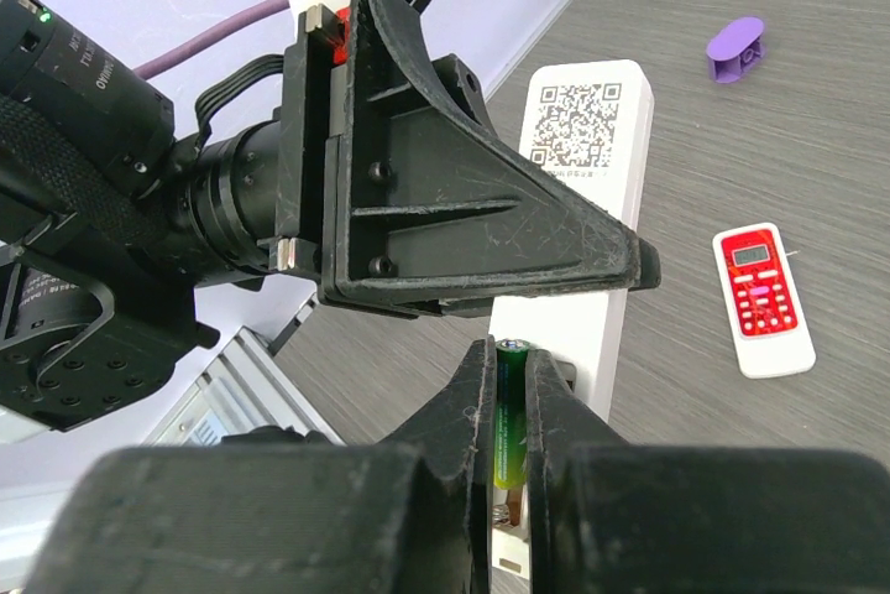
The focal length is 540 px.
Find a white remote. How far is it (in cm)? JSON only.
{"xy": [762, 302], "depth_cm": 42.6}
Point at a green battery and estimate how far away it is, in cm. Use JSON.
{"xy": [511, 349], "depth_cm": 13.7}
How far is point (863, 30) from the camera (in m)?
0.527
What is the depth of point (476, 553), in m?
0.062
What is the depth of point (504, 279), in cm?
14.6
